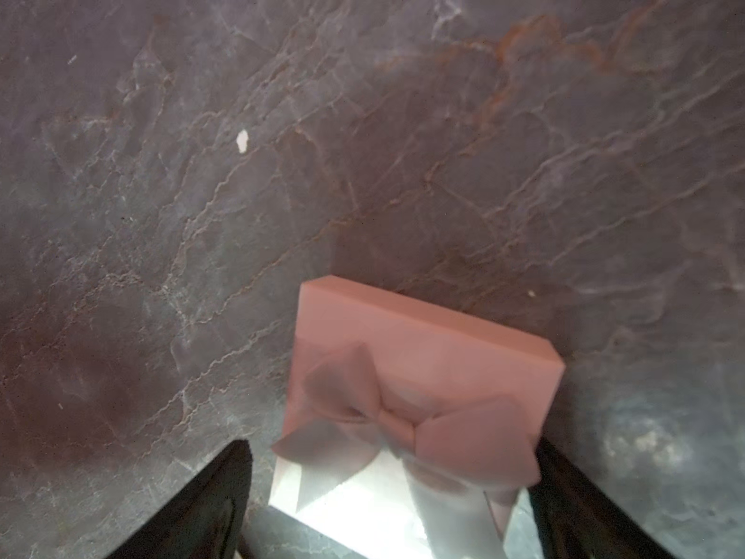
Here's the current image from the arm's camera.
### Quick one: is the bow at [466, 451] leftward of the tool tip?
no

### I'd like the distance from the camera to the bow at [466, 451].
about 78 mm

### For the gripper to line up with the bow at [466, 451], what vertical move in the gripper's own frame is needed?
up: 18 mm

